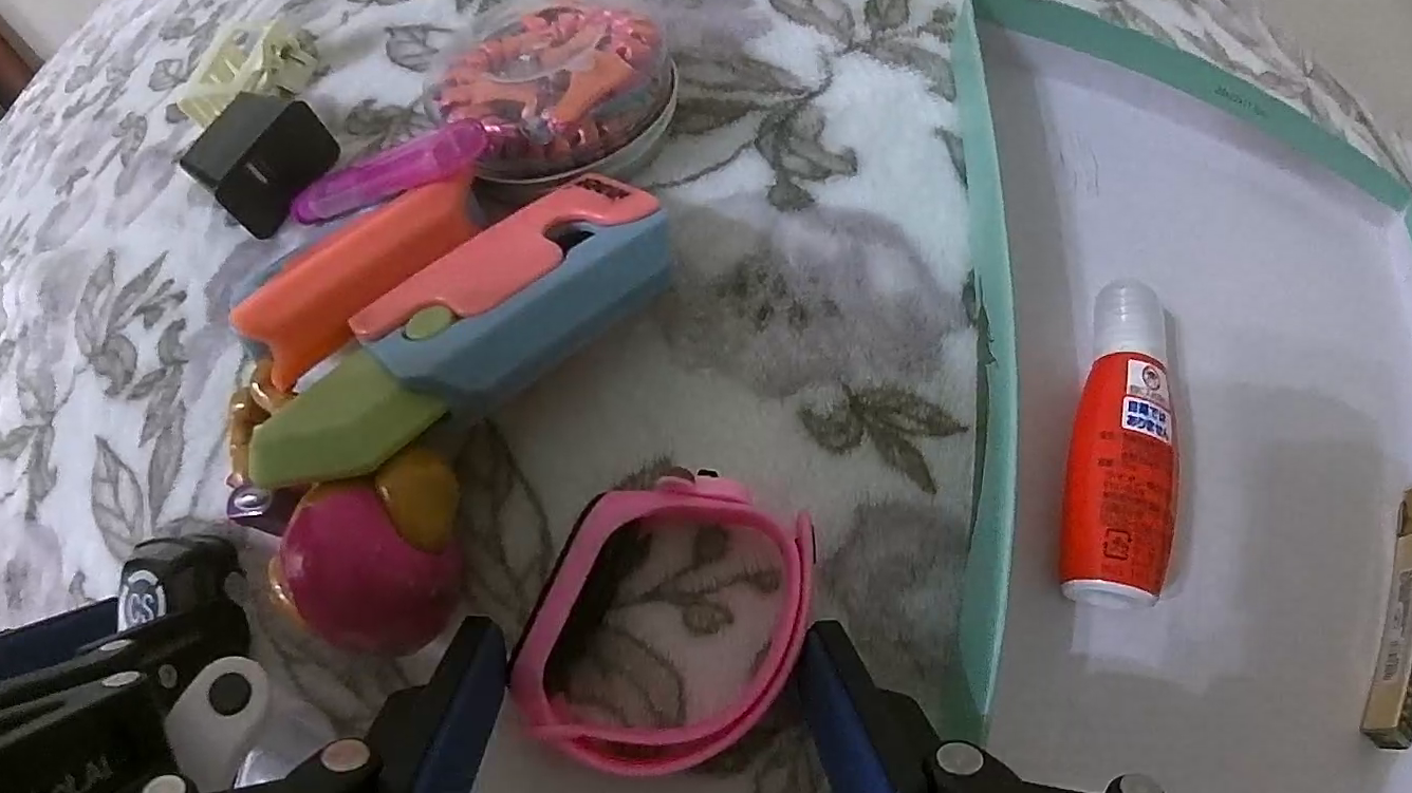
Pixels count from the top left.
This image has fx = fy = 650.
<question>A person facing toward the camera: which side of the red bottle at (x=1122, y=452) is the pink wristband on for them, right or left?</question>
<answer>right</answer>
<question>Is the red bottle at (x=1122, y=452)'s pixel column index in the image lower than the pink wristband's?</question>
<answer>no</answer>
